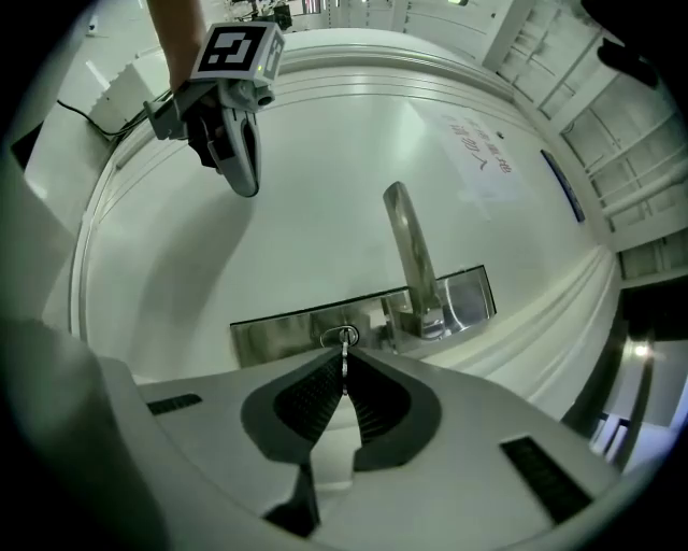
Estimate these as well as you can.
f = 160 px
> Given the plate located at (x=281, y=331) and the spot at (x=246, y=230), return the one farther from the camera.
The farther one is the spot at (x=246, y=230).
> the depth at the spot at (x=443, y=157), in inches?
Close to 9 in.
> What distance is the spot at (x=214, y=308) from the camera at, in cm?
The depth is 17 cm.
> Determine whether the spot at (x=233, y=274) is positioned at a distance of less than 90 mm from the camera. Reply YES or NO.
NO
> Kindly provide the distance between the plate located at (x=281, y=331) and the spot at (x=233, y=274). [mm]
~96 mm
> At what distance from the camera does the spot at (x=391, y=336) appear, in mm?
The spot at (x=391, y=336) sits about 159 mm away.
